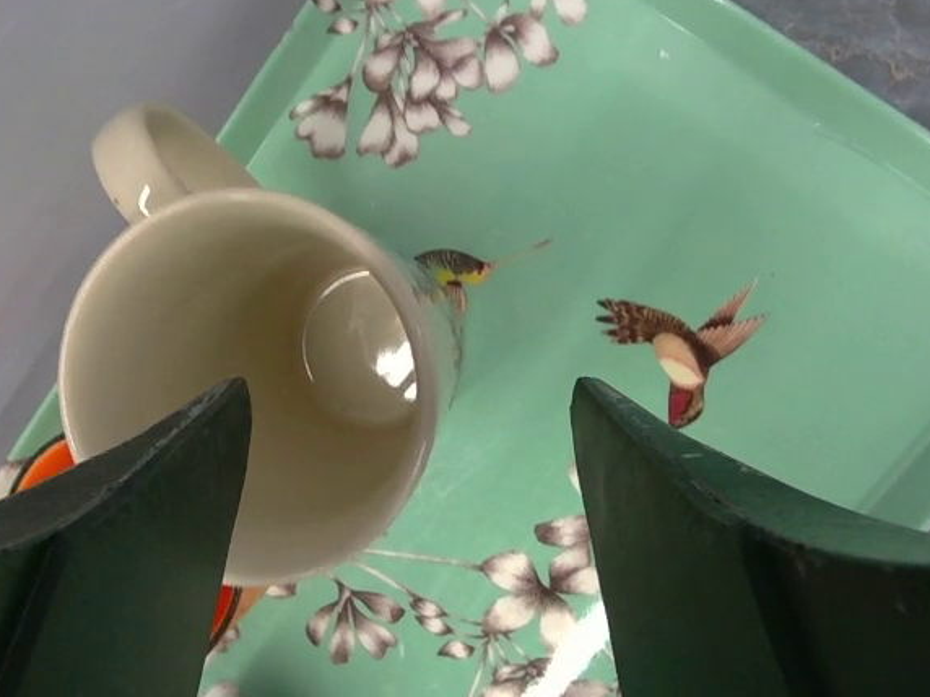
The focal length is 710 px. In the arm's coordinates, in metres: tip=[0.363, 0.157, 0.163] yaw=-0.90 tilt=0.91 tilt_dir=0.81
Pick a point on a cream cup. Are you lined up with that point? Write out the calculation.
Cream cup: pixel (257, 358)
Going straight down, the gripper lands at: (474, 360)
Error right in the image ≈ -0.071 m
Error up in the image ≈ 0.004 m
Image right, in the arm's axes = (cos(yaw), sin(yaw)) = (cos(-0.90), sin(-0.90)) = (0.622, -0.783)
Image up, in the arm's axes = (-sin(yaw), cos(yaw)) = (0.783, 0.622)
Move = error right × image right + error up × image up = -0.071 × (0.622, -0.783) + 0.004 × (0.783, 0.622) = (-0.041, 0.058) m
Target = tip + move = (0.363, 0.157) + (-0.041, 0.058) = (0.322, 0.215) m
Length of the move = √((-0.041)² + 0.058²) = 0.071 m
Lined up (within 0.02 m)? 0.071 ≥ 0.02, so no
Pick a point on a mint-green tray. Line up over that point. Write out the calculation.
Mint-green tray: pixel (777, 210)
Going straight down, the gripper lands at: (474, 360)
Error right in the image ≈ 0.118 m
Error up in the image ≈ 0.058 m
Image right, in the arm's axes = (cos(yaw), sin(yaw)) = (cos(-0.90), sin(-0.90)) = (0.622, -0.783)
Image up, in the arm's axes = (-sin(yaw), cos(yaw)) = (0.783, 0.622)
Move = error right × image right + error up × image up = 0.118 × (0.622, -0.783) + 0.058 × (0.783, 0.622) = (0.119, -0.056) m
Target = tip + move = (0.363, 0.157) + (0.119, -0.056) = (0.482, 0.101) m
Length of the move = √(0.119² + (-0.056)²) = 0.132 m
Already lined up (within 0.02 m)? 0.132 ≥ 0.02, so no
